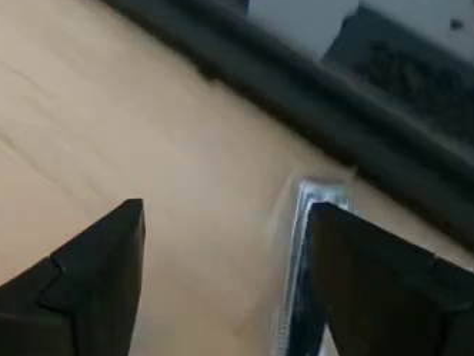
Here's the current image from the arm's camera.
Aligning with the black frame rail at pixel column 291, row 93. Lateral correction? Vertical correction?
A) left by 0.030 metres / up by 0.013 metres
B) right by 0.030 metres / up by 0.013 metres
B)
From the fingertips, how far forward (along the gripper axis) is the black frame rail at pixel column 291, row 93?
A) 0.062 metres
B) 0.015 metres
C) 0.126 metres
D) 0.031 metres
A)
